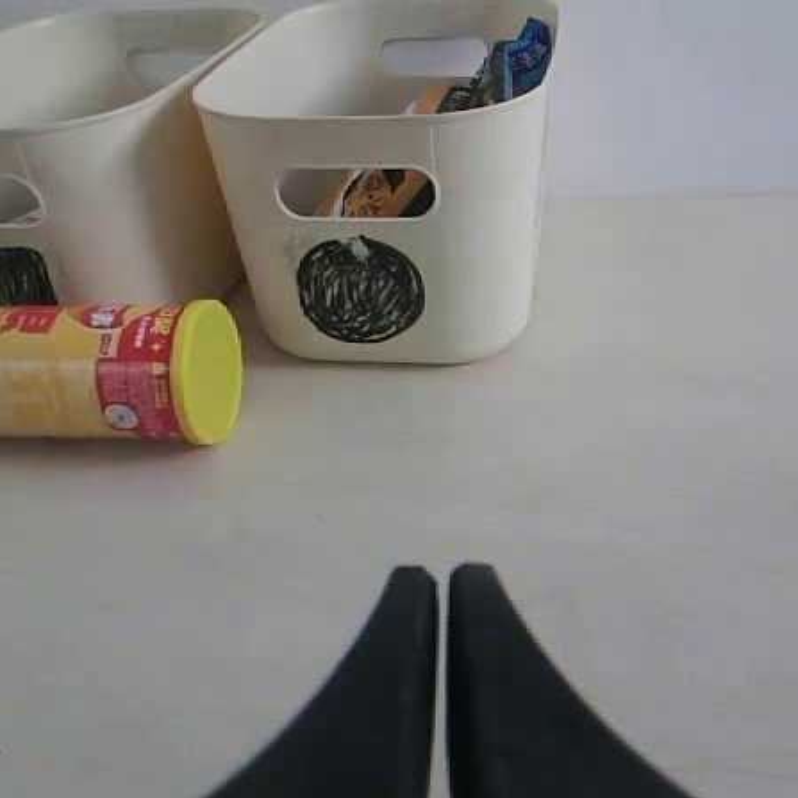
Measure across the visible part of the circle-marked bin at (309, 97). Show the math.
Real span ≈ 16.1 cm
Opposite edges: (222, 182), (541, 182)
Span in pixels = 541 − 222 = 319 px
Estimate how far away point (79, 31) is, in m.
0.631
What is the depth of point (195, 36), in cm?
62.9
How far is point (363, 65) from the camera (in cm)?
62.4
